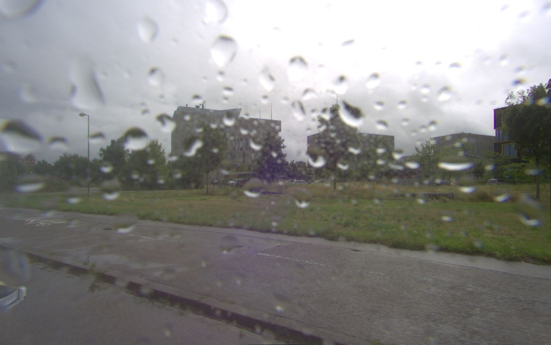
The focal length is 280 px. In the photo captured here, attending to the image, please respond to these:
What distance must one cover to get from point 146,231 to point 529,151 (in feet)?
66.8

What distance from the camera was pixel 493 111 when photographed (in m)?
16.7

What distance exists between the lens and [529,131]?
15.7 m

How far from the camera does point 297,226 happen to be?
7998 millimetres

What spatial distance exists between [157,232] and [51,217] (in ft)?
17.9

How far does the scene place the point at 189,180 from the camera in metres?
50.4

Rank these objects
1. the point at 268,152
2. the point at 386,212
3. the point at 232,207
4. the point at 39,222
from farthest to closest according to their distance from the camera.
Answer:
the point at 268,152, the point at 232,207, the point at 386,212, the point at 39,222

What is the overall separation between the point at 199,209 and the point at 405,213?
8.53 metres

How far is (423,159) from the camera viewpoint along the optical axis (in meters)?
36.7

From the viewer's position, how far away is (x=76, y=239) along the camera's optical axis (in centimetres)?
668

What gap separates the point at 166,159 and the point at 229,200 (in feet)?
118

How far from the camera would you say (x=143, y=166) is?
47.5 meters

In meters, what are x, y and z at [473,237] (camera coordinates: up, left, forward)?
(-1.31, -4.50, 6.40)

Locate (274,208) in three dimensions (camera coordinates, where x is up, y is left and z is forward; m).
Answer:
(-1.41, 0.07, 13.52)

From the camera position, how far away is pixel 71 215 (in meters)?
10.8

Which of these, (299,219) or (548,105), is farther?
(548,105)

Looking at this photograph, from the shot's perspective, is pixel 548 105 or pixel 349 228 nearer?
pixel 349 228

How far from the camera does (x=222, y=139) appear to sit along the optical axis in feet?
92.3

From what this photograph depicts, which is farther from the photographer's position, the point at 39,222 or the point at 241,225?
the point at 39,222

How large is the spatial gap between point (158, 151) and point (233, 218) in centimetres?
4510

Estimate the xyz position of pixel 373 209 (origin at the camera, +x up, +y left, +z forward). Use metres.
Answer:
(-1.45, -4.63, 13.41)

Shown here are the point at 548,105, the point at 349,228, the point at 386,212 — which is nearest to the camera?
the point at 349,228

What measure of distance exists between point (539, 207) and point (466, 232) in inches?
419
